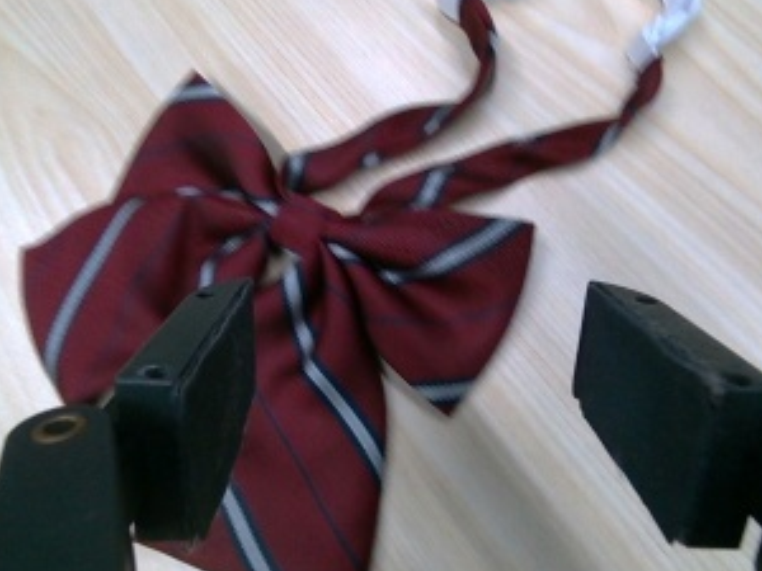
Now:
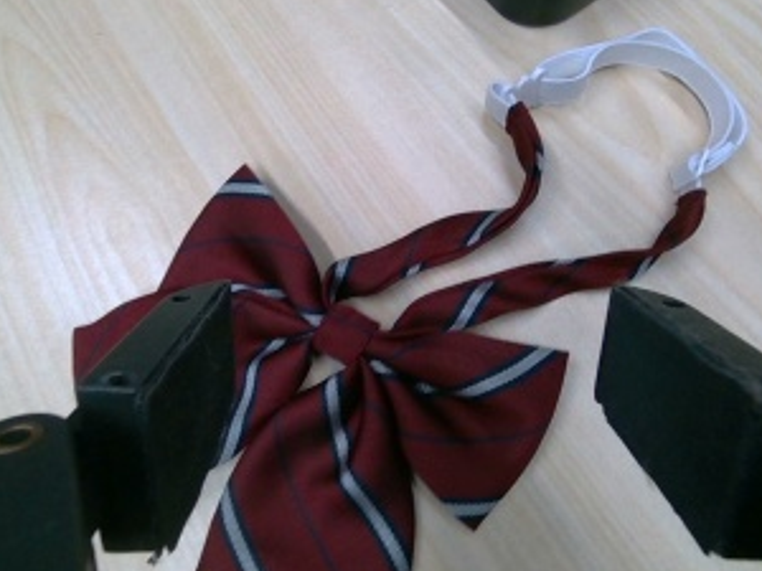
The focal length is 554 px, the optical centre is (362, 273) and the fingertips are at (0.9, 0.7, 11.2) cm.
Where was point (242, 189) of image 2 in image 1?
[194, 94]
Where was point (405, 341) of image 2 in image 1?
[365, 225]
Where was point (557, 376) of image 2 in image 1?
[524, 248]
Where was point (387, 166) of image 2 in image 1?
[340, 68]
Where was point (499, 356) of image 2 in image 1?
[464, 233]
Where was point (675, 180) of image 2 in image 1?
[632, 60]
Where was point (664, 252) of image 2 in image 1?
[625, 126]
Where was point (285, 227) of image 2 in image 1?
[239, 125]
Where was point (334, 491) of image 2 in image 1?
[299, 384]
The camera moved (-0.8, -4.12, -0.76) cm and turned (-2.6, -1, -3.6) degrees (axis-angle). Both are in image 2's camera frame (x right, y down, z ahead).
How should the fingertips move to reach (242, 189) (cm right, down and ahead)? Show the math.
Same point in image 1: (194, 94)
Lens distortion: small
Without the rotation = (194, 94) rotated by (2.6, 1, 3.6) degrees = (214, 57)
Disparity in y = 57 - 189 = -132 px
Pixels from centre = 57 - 273 = -216 px
Depth = (focal length · move down - pixels from centre · move ahead) / disparity = (554 · (-4.12) - (-216) · (-0.76)) / (-132) = (-2282.48 - 164.16) / (-132) = -2446.64 / (-132) = 18.5 cm
Right of the camera = (x - centre x) · depth / focal length = (242 - 362) · 18.5 / 554 = -4.0 cm
Down from the camera = (y - centre y) · depth / focal length = (189 - 273) · 18.5 / 554 = -2.8 cm
From the fingertips = (right, down, depth) - fingertips = (-4.0, -2.8, 18.5) - (0.9, 0.7, 11.2) = (-4.9, -3.5, 7.3) cm
Between the fingers? no
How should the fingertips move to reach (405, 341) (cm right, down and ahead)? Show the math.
Same point in image 1: (365, 225)
Lens distortion: small
Without the rotation = (365, 225) rotated by (2.6, 1, 3.6) degrees = (379, 200)
Disparity in y = 200 - 341 = -141 px
Pixels from centre = 200 - 273 = -73 px
Depth = (focal length · move down - pixels from centre · move ahead) / disparity = (554 · (-4.12) - (-73) · (-0.76)) / (-141) = (-2282.48 - 55.48) / (-141) = -2337.96 / (-141) = 16.6 cm
Right of the camera = (x - centre x) · depth / focal length = (405 - 362) · 16.6 / 554 = 1.3 cm
Down from the camera = (y - centre y) · depth / focal length = (341 - 273) · 16.6 / 554 = 2.0 cm
From the fingertips = (right, down, depth) - fingertips = (1.3, 2.0, 16.6) - (0.9, 0.7, 11.2) = (0.4, 1.3, 5.4) cm
Between the fingers? no
